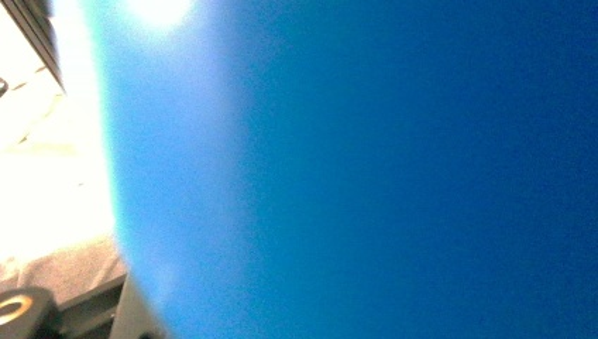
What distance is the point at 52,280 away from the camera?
353 millimetres

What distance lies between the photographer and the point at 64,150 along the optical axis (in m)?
1.35

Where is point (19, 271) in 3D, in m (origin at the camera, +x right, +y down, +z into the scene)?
(-0.325, 0.120, 0.355)

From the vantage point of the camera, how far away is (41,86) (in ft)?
5.35

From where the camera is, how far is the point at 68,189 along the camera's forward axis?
1.19 meters

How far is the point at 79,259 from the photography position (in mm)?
372

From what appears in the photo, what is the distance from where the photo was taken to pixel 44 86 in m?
1.63

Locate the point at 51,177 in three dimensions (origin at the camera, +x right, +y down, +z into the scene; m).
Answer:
(-1.008, 0.034, 1.241)

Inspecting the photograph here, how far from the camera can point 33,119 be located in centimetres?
148.9

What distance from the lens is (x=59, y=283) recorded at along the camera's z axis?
1.155ft

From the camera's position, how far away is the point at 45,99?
1.57 metres
